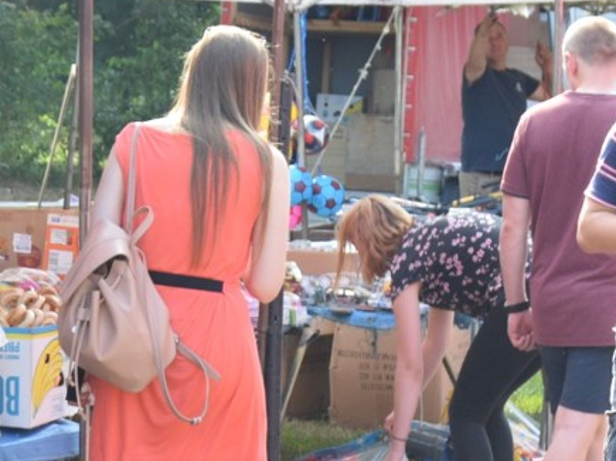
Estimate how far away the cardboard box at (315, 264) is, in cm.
919.5
